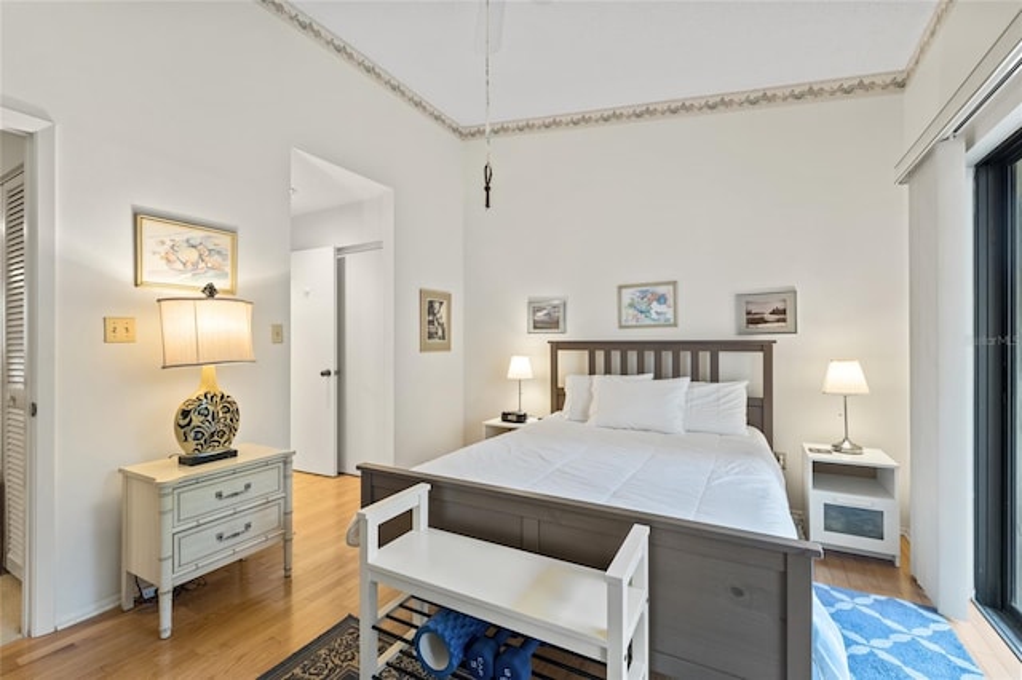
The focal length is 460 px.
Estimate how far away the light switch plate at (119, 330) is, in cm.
207.3
